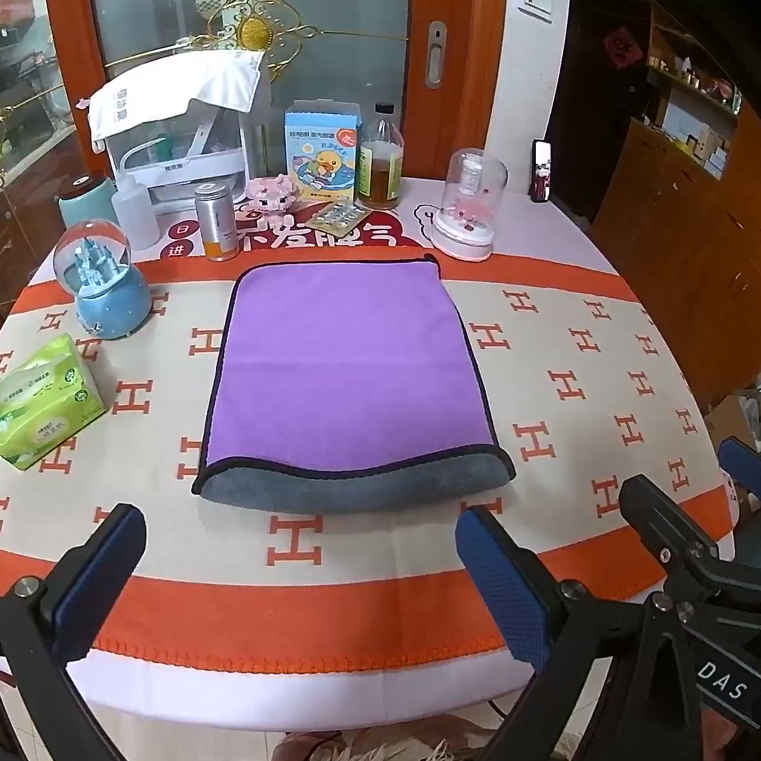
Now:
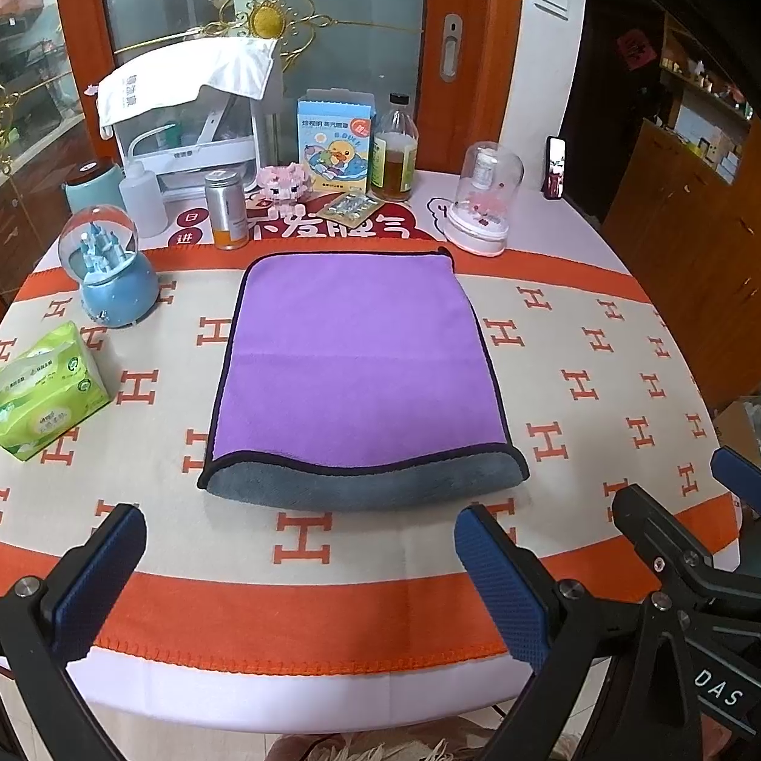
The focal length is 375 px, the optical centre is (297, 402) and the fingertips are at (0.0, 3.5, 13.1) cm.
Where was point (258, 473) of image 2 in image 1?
[250, 478]
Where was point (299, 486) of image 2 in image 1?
[290, 490]
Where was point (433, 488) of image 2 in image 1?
[421, 489]
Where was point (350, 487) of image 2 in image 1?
[340, 489]
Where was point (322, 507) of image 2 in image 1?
[313, 510]
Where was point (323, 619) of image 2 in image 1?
[317, 618]
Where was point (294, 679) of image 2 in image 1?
[290, 678]
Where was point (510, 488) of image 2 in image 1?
[498, 487]
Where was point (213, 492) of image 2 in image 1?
[207, 497]
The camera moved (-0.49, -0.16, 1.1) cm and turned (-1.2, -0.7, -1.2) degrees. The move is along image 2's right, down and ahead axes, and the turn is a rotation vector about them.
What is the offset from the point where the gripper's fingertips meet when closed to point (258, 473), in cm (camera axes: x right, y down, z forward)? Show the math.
Match in image 1: (250, 478)
Lens distortion: small
Without the rotation = (250, 478) rotated by (1.2, 0.7, 1.2) degrees = (253, 469)
Parallax in x = 253 - 258 = -5 px, too small to triangulate
Estimated depth ~ 29.5 cm
Right of the camera = (x - centre x) * depth / focal length = (258 - 297) * 29.5 / 375 = -3.1 cm
Down from the camera = (y - centre y) * depth / focal length = (473 - 402) * 29.5 / 375 = 5.6 cm
Offset = (right, down, depth) - fingertips = (-3.1, 5.6, 29.5) - (0.0, 3.5, 13.1) = (-3.1, 2.1, 16.4) cm
Between the fingers? no
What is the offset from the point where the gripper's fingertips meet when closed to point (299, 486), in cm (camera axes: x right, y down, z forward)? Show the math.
Match in image 1: (290, 490)
Lens distortion: small
Without the rotation = (290, 490) rotated by (1.2, 0.7, 1.2) degrees = (293, 482)
Parallax in x = 293 - 299 = -6 px, too small to triangulate
Estimated depth ~ 29.8 cm
Right of the camera = (x - centre x) * depth / focal length = (299 - 297) * 29.8 / 375 = 0.2 cm
Down from the camera = (y - centre y) * depth / focal length = (486 - 402) * 29.8 / 375 = 6.7 cm
Offset = (right, down, depth) - fingertips = (0.2, 6.7, 29.8) - (0.0, 3.5, 13.1) = (0.2, 3.2, 16.7) cm
Between the fingers? no
